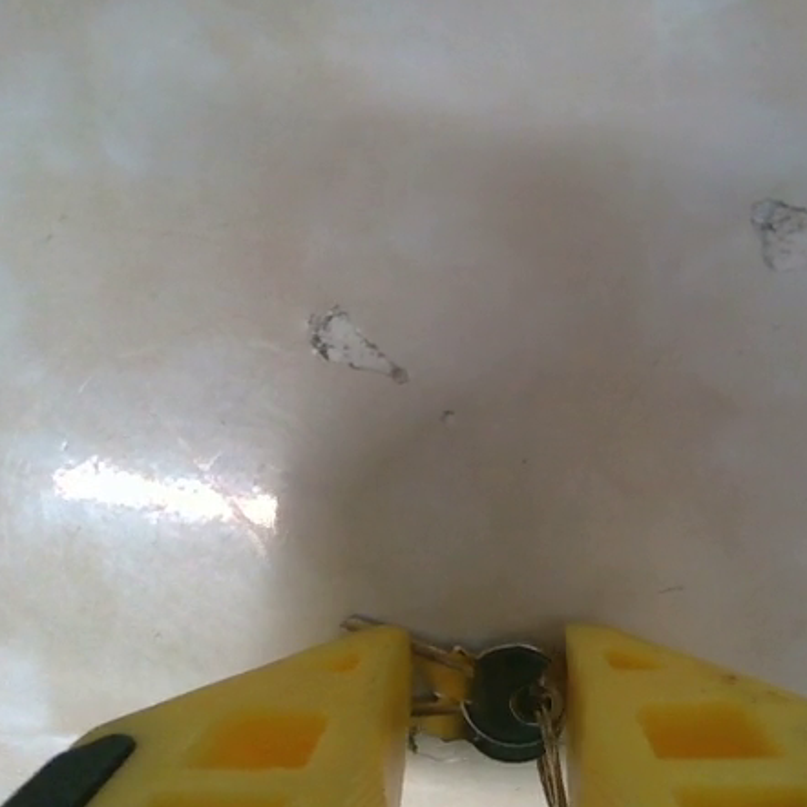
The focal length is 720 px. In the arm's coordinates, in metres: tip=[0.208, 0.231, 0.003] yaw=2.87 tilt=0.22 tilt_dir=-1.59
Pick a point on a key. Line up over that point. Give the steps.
Key: at (504, 694)
Spot straight below the gripper: (483, 658)
Gap right in the picture ≈ 0.003 m
Gap up in the picture ≈ -0.004 m
Picture right, in the arm's axes = (cos(yaw), sin(yaw)) = (cos(2.87), sin(2.87)) = (-0.963, 0.268)
Picture up, in the arm's axes = (-sin(yaw), cos(yaw)) = (-0.268, -0.963)
Move = gap right × picture right + gap up × picture up = 0.003 × (-0.963, 0.268) + (-0.004) × (-0.268, -0.963) = (-0.002, 0.005) m
Goal = tip + move = (0.208, 0.231) + (-0.002, 0.005) = (0.206, 0.236) m
Length of the move = √((-0.002)² + 0.005²) = 0.005 m
Lined up to begin with (within 0.02 m)? 0.005 < 0.02, so yes
